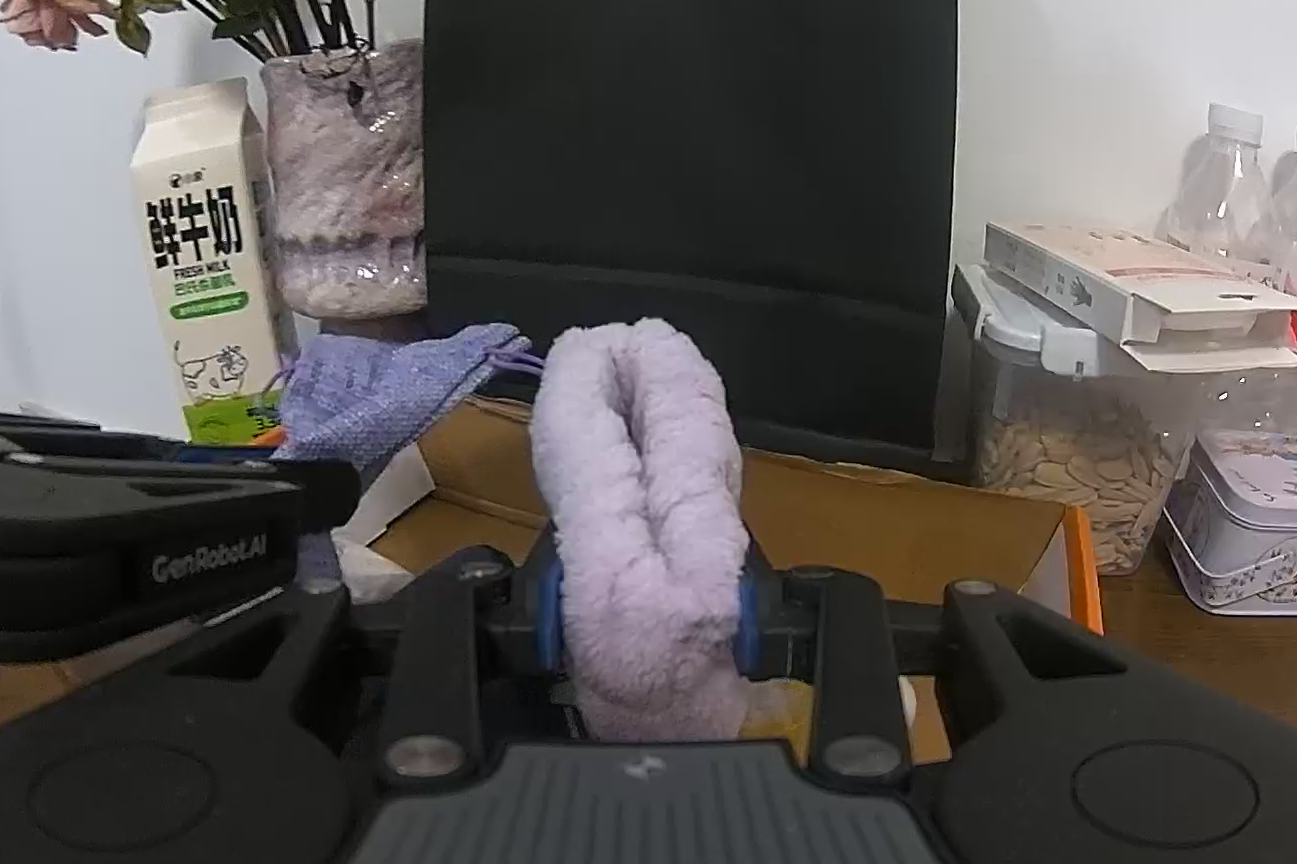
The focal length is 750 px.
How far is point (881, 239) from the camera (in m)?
0.279
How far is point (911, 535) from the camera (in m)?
0.270
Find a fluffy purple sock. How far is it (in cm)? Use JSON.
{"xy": [638, 493], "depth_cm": 12.6}
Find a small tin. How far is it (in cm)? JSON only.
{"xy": [1274, 523], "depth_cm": 23.6}
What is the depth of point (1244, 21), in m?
0.272
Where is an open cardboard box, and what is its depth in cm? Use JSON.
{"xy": [844, 523], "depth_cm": 28.1}
